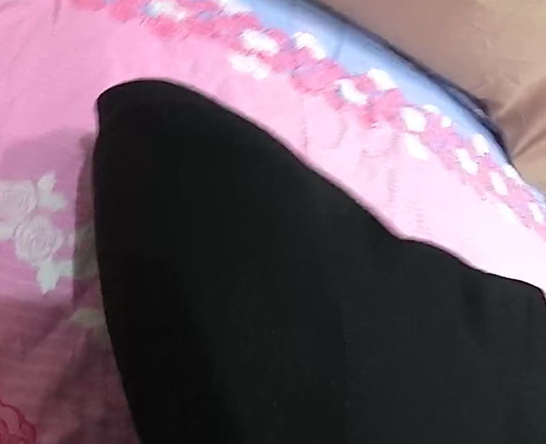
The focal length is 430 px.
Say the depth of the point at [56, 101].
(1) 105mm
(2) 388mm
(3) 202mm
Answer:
(3)
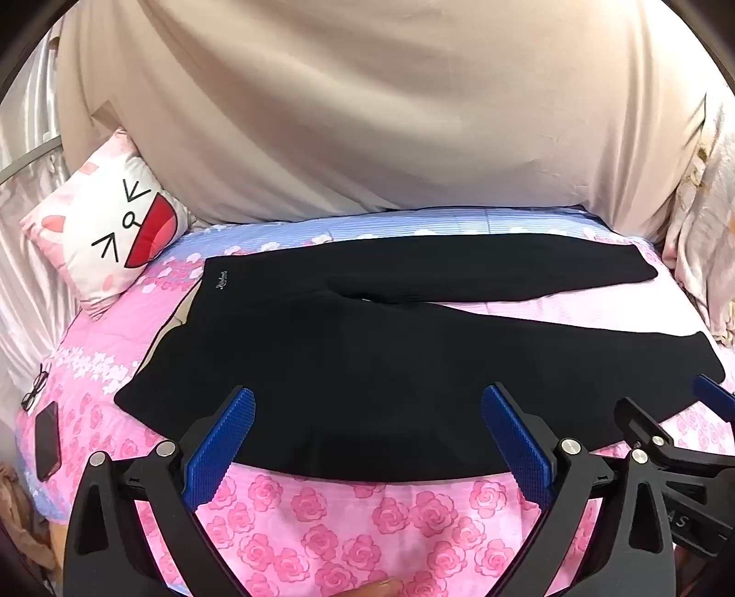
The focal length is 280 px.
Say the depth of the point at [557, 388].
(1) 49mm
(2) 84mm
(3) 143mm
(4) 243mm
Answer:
(4)
